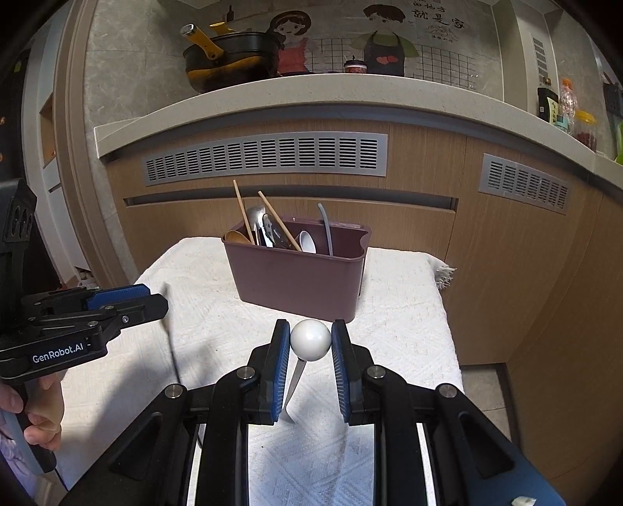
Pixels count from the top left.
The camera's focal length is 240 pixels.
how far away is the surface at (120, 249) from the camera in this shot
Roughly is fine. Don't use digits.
Six hundred eighteen millimetres.
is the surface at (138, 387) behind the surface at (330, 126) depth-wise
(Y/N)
N.
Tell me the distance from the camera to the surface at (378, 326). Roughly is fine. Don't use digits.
Three hundred four millimetres.
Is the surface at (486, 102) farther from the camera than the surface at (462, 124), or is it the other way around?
The surface at (462, 124).
